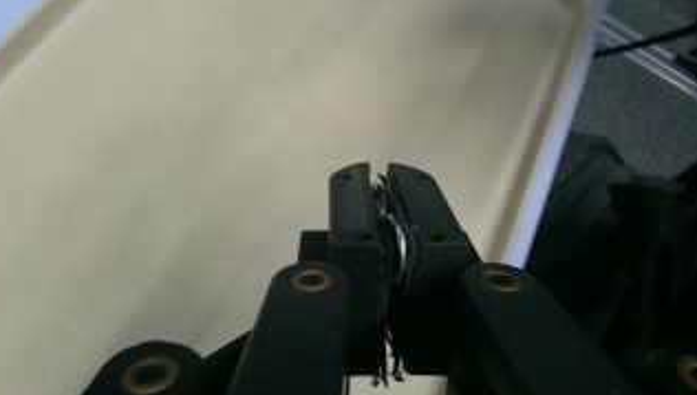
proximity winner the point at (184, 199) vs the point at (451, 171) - the point at (184, 199)
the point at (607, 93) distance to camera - 121.6 cm
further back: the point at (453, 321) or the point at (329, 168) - the point at (329, 168)
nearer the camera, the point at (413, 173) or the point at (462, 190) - the point at (413, 173)
